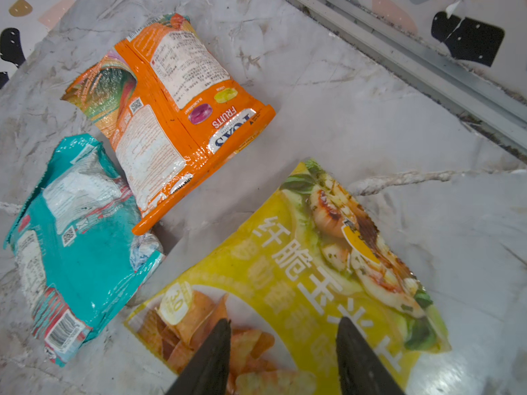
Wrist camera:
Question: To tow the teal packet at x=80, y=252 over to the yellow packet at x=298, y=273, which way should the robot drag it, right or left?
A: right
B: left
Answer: A: right

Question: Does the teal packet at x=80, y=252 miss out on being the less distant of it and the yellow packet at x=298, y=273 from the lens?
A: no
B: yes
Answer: B: yes

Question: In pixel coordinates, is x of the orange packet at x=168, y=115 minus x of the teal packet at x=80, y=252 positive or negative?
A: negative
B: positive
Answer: B: positive

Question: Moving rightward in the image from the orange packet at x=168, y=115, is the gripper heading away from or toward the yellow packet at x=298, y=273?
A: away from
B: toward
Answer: B: toward

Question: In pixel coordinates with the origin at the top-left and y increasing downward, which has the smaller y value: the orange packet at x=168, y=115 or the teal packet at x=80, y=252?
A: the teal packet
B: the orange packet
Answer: B: the orange packet

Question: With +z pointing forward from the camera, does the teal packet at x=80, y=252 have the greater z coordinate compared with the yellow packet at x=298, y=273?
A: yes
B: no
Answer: A: yes

